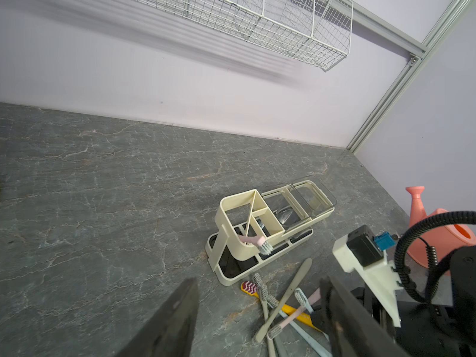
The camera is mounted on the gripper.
1. Which one, up or down in the camera frame, makes the tool point straight at the pink brush at 274,331?
A) down B) up
A
2. What forward advance puts the fingertips level with the pink brush at 274,331?
A) 6.1 cm B) 10.4 cm
B
3. distance left right from fingers to the pink brush at 274,331?
A) right: 2.7 cm B) left: 2.7 cm
A
